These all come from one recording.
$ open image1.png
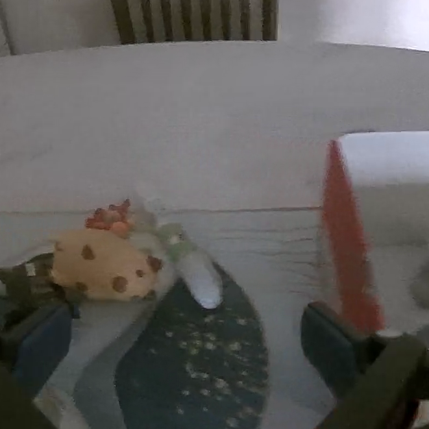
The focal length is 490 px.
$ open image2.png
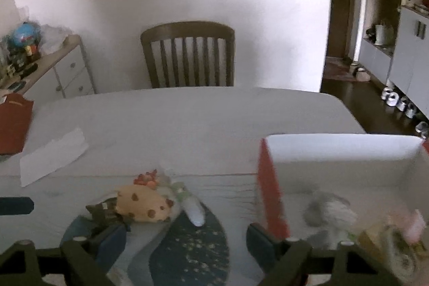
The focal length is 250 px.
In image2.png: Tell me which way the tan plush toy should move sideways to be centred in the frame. right
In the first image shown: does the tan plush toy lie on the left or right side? left
